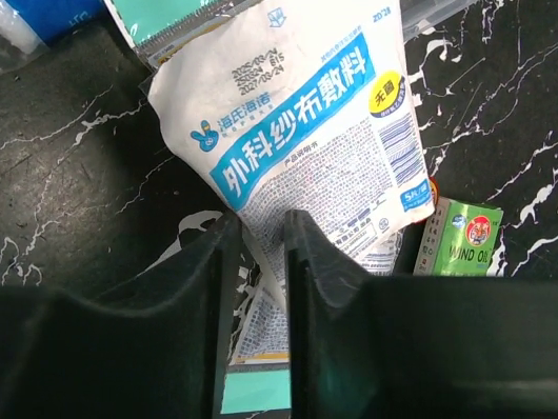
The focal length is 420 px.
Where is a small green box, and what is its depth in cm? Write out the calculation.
Position in the image: (460, 232)
Opposite edges: (425, 233), (492, 250)
Apparent size = sqrt((492 - 425)^2 + (250 - 233)^2) = 69 px
Physical size ≈ 3.4 cm
Depth = focal length * physical size / apparent size = 420 * 3.4 / 69 = 20.7 cm
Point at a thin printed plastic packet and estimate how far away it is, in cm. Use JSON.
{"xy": [285, 105], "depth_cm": 13.2}
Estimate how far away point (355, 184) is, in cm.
15.5
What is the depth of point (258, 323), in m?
0.18
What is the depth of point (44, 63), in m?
0.14
